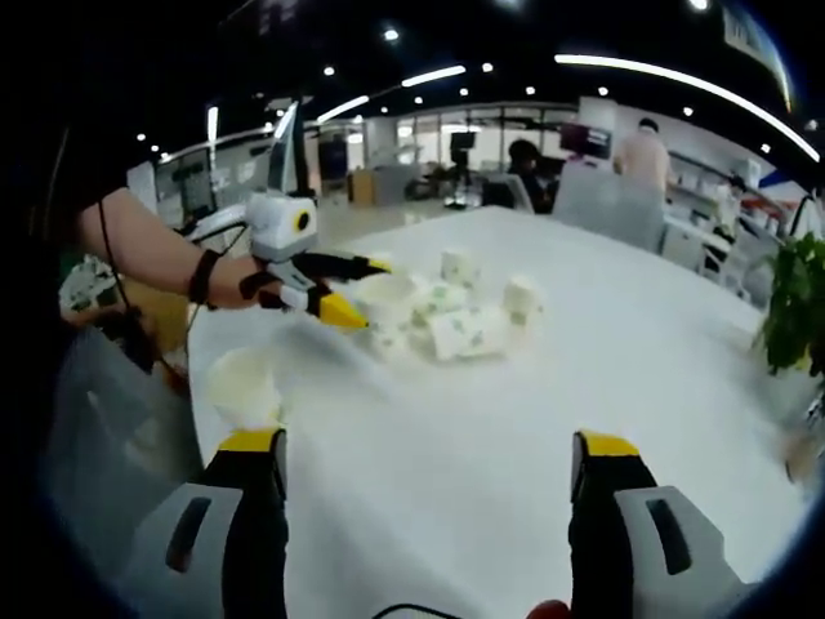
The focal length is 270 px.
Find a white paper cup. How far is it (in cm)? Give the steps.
Position in the image: (477, 332)
Endpoints: (431, 338), (509, 328)
Span in pixels = sqrt((509 - 431)^2 + (338 - 328)^2) = 79 px
True span: about 8.6 cm
Depth = focal length * true span / span in pixels = 270 * 8.6 / 79 = 29.4 cm
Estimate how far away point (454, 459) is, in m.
0.21
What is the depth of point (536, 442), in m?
0.22
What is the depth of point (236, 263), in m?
0.26
